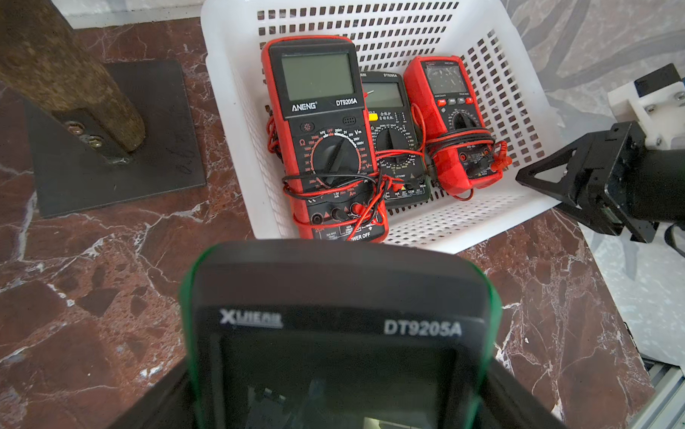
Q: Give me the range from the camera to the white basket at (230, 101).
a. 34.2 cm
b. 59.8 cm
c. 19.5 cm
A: c
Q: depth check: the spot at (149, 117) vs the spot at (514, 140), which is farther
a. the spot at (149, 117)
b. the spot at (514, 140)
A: b
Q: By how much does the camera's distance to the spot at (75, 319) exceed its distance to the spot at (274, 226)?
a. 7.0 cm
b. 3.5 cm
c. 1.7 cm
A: b
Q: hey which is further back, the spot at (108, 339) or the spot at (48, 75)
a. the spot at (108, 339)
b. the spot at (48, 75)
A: a
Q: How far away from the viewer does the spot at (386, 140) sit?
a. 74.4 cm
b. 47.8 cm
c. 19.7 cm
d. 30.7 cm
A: d
